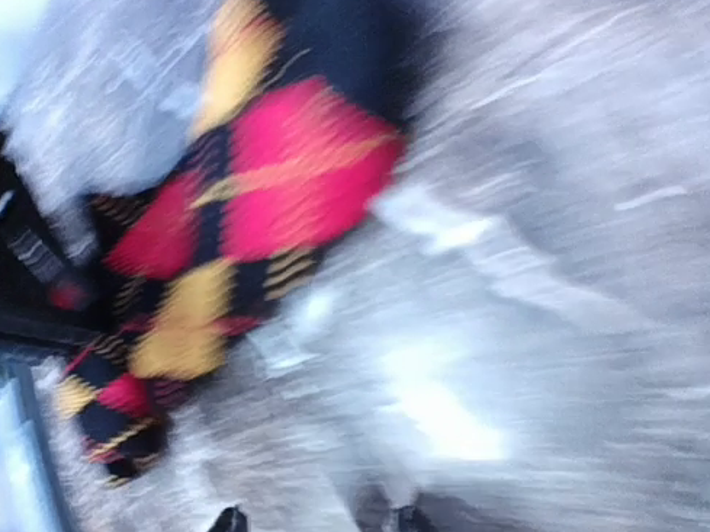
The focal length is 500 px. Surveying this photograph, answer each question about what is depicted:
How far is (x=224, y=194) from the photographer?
0.385 feet

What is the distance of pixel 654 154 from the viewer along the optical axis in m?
0.072

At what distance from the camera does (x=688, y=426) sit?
6.4 cm

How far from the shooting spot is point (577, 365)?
0.255ft

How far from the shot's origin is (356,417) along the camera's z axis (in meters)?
0.107

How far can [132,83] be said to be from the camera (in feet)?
0.694

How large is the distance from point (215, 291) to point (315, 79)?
5.9 centimetres

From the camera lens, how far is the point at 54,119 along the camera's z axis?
1.017 feet

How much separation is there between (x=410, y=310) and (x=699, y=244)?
0.057 metres

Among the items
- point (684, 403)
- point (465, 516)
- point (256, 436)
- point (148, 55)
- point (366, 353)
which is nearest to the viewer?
point (684, 403)

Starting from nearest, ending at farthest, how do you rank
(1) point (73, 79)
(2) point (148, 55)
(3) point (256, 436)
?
(3) point (256, 436) < (2) point (148, 55) < (1) point (73, 79)

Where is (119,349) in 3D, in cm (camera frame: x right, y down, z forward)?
(-8.0, 2.8, 15.5)

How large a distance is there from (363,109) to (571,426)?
0.239 ft

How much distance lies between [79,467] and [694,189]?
27.4 centimetres

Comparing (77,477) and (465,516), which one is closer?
(465,516)

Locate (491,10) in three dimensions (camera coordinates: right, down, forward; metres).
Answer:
(0.030, -0.054, 0.094)

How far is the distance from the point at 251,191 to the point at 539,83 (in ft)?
0.217

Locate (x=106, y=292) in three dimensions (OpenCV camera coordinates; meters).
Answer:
(-0.090, 0.009, 0.165)

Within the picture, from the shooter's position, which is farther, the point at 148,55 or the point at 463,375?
the point at 148,55

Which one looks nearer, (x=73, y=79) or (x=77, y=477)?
(x=77, y=477)

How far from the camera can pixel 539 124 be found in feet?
0.283

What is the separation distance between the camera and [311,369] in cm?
11.7

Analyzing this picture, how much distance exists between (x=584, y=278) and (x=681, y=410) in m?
0.028
